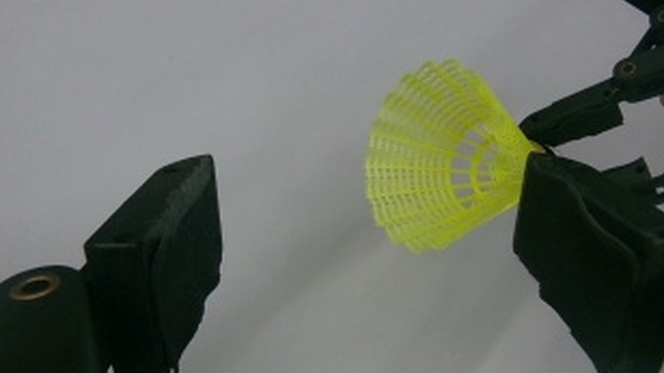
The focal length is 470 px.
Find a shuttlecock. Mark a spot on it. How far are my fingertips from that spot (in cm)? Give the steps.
Where the fingertips would meet: at (356, 184), depth: about 10.8 cm
Shuttlecock: at (440, 158), depth: about 18.6 cm
Forward = object depth - fingertip depth = 18.6 - 10.8 = 7.8 cm
Right of the fingertips: about 3.7 cm
Down from the fingertips: about -1.4 cm
Total distance = sqrt(forward^2 + right^2 + down^2) = sqrt(7.8^2 + 3.7^2 + (-1.4)^2) = 8.7 cm
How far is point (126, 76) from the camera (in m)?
0.284
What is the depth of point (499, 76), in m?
0.343
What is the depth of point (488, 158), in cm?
18.6
